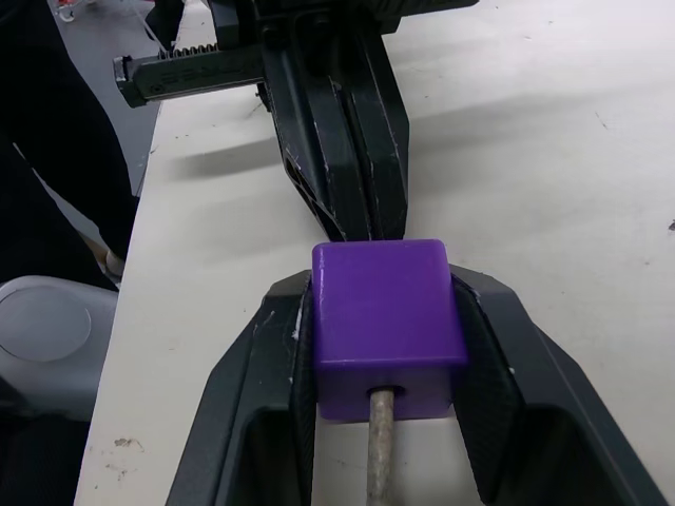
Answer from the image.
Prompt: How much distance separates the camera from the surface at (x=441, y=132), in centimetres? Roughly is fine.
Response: 15

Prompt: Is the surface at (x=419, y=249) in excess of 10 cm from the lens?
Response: no

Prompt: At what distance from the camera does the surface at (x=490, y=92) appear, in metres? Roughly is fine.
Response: 0.16

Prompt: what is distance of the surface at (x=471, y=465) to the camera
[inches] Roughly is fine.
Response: 3

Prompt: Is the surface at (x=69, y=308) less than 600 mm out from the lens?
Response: yes

